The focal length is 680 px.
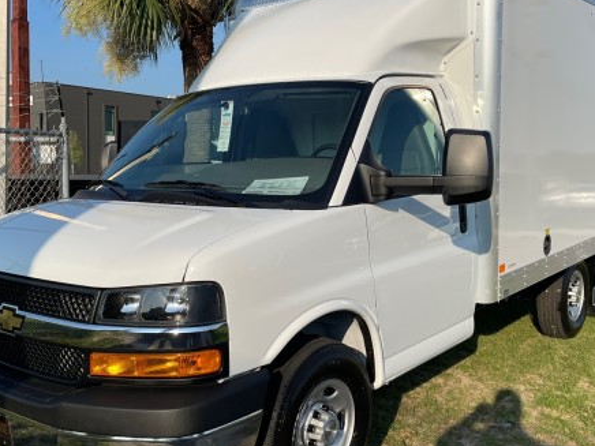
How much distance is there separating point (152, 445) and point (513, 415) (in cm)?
293

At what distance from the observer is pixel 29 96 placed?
11934mm

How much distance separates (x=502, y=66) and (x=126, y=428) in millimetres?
3204

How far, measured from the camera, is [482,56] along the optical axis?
169 inches

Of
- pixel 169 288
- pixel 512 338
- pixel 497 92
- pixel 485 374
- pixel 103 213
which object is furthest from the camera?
pixel 512 338

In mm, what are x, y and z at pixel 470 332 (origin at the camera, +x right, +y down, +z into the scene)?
(1156, 731, 4530)

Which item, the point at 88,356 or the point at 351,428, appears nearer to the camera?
the point at 88,356

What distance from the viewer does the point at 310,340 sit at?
3268 mm

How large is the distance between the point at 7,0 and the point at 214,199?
674 centimetres

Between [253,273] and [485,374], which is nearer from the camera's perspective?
[253,273]

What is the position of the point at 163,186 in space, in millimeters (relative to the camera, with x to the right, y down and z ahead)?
(-732, -200, 3706)

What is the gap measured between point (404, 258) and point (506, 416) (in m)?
1.65

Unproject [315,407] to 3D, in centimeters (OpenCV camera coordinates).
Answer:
(9, 90, 330)

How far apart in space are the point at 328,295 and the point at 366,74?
1.32m

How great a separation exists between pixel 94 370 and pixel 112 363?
0.09m

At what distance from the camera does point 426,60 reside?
4.22 metres

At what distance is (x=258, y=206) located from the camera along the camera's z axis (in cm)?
328

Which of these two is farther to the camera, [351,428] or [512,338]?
[512,338]

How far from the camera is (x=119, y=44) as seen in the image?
10.4m

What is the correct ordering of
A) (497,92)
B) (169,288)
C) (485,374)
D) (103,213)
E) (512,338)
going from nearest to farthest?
(169,288) < (103,213) < (497,92) < (485,374) < (512,338)

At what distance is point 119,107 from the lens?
2865cm

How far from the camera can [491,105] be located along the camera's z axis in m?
4.30

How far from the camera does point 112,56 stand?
1081 cm
